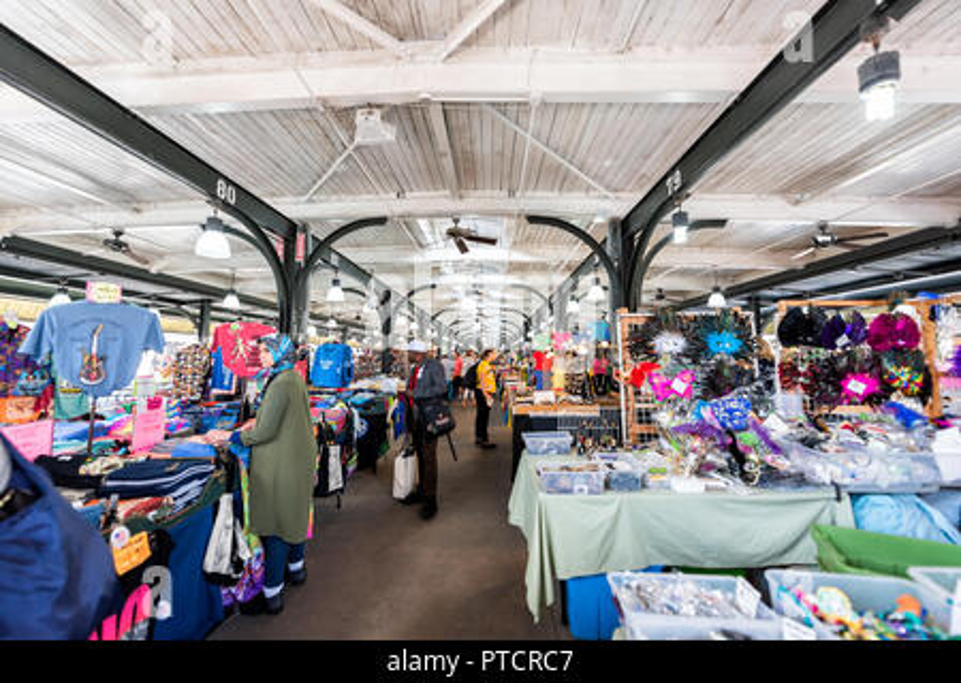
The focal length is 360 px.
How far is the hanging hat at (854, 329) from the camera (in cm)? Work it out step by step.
Endpoints: (857, 311), (854, 344)
Real size ≈ 27.9 cm
Size in the image = sqrt((857 - 854)^2 + (344 - 311)^2) = 33 px
Depth = focal length * real size / size in the image = 360 * 27.9 / 33 = 304.4 cm
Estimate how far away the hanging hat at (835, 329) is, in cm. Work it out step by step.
Endpoints: (834, 314), (834, 349)
Real size ≈ 29.5 cm
Size in the image = 349 - 314 = 35 px
Depth = focal length * real size / size in the image = 360 * 29.5 / 35 = 303.4 cm
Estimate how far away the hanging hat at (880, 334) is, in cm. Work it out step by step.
Endpoints: (880, 313), (880, 352)
Real size ≈ 31.7 cm
Size in the image = 352 - 313 = 39 px
Depth = focal length * real size / size in the image = 360 * 31.7 / 39 = 292.6 cm
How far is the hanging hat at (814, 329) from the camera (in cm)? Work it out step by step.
Endpoints: (816, 306), (815, 346)
Real size ≈ 33.8 cm
Size in the image = sqrt((816 - 815)^2 + (346 - 306)^2) = 40 px
Depth = focal length * real size / size in the image = 360 * 33.8 / 40 = 304.2 cm
